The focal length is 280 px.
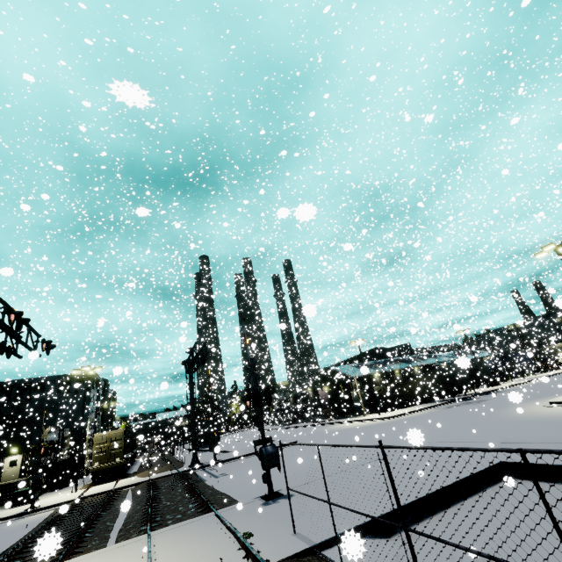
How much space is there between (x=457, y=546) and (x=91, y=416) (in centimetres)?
6741

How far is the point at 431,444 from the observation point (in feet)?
44.5

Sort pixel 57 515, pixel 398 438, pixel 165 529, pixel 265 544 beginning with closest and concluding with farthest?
pixel 265 544, pixel 165 529, pixel 57 515, pixel 398 438

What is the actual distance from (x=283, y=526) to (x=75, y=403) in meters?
56.9

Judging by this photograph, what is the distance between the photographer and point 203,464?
78.8ft

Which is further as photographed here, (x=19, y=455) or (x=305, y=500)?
(x=19, y=455)

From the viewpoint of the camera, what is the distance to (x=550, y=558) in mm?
5008

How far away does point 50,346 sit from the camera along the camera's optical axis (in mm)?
14961

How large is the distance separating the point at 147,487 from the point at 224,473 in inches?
205

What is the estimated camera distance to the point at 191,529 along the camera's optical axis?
28.8ft

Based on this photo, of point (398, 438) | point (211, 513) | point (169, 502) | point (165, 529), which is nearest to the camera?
point (165, 529)

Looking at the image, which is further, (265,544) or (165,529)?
(165,529)

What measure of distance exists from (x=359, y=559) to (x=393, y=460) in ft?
24.9

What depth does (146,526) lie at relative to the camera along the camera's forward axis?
10.4m

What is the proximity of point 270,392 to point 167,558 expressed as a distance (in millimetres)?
5416

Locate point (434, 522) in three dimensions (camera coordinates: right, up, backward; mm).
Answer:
(3883, -6131, -7121)

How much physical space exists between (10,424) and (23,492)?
28.4 m

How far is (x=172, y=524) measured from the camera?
10031 millimetres

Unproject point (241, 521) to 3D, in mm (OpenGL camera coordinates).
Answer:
(-1219, -7325, -8570)

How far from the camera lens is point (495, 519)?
669 centimetres

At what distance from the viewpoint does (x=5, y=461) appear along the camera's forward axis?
104 feet

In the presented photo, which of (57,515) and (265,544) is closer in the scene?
(265,544)

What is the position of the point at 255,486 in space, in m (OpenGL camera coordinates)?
(-1.21, -9.98, -13.62)
